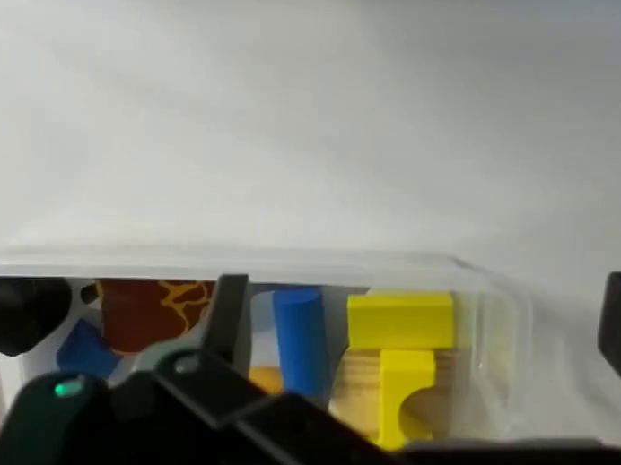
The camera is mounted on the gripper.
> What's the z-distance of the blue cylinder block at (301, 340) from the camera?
38.3 centimeters.
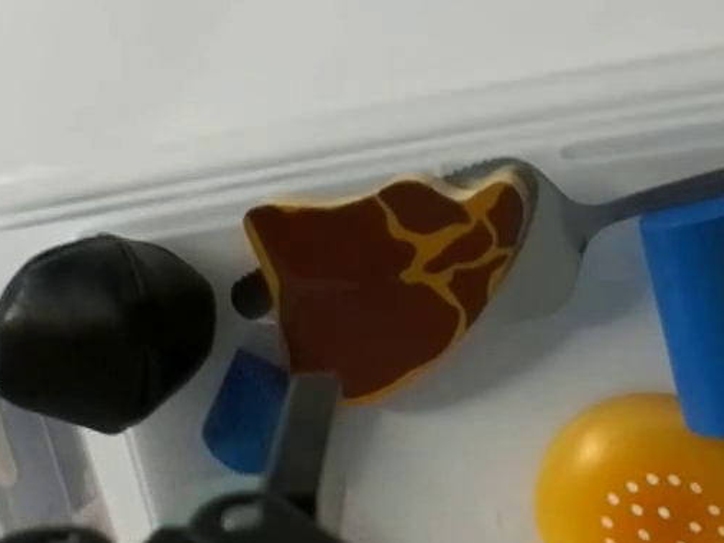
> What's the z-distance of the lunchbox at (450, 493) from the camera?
33.5 centimeters.
